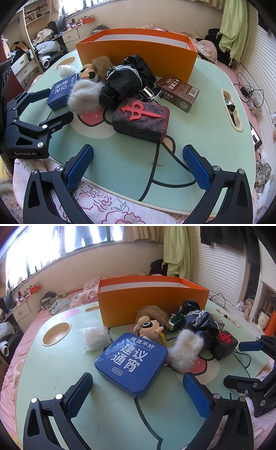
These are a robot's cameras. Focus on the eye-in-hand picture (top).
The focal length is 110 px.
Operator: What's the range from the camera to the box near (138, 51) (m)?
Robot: That's 0.162 metres.
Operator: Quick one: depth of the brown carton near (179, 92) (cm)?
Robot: I'd estimate 14.2 centimetres.
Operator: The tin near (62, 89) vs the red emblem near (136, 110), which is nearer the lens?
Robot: The nearer one is the red emblem.
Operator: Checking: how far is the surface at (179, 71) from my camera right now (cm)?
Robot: Roughly 17.3 centimetres.
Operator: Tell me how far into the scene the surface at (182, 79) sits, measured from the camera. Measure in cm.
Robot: Depth: 18.5 centimetres.
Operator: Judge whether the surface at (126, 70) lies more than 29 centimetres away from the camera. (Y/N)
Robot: N
